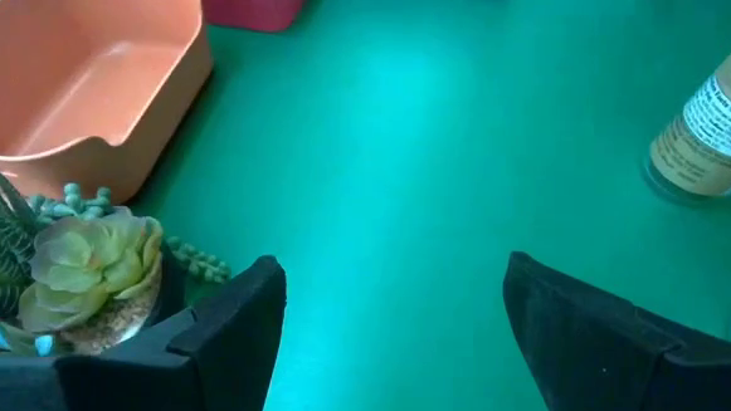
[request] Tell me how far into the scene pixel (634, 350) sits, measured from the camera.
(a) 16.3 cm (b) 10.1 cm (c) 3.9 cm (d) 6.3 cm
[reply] (d) 6.3 cm
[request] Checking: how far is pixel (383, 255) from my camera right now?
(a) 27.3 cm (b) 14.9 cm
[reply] (a) 27.3 cm
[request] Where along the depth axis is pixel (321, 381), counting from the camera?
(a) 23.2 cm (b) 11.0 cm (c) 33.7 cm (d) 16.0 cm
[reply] (a) 23.2 cm
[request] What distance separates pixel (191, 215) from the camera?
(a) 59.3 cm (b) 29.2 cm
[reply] (b) 29.2 cm
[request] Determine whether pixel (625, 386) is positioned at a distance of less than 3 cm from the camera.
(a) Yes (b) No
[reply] (b) No
